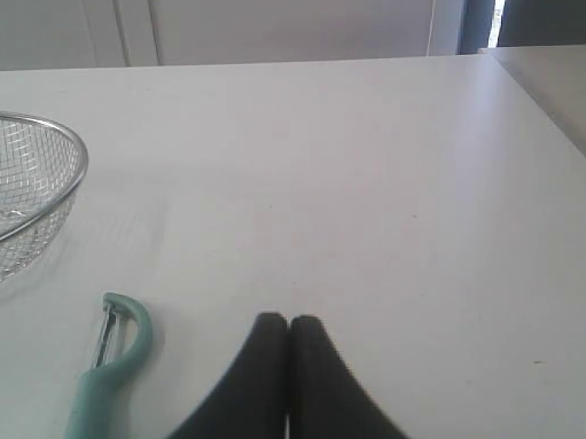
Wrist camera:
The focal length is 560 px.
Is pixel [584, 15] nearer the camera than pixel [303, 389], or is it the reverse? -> pixel [303, 389]
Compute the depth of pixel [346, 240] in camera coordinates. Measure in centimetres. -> 40.2
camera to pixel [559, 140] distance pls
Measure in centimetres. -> 50.5
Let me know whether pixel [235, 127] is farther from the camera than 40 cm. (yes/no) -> yes
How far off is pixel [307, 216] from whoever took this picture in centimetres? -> 42.8
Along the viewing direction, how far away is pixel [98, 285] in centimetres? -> 37.8
